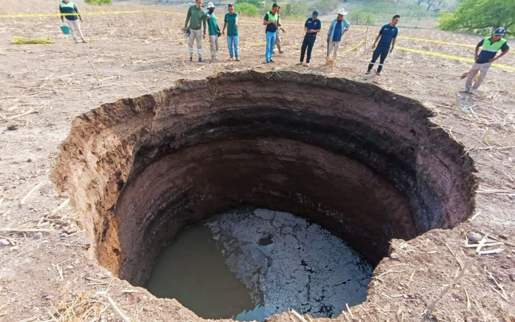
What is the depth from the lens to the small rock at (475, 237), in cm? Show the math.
Edge pixels: (466, 235), (482, 237)
True span across the view ≈ 20.5 cm
Apparent span = √((482 − 466)² + (237 − 235)²) = 16 px
Focal length ≈ 300 px
Depth = focal length × true span / apparent span = 300 × 20.5 / 16 = 384.4 cm
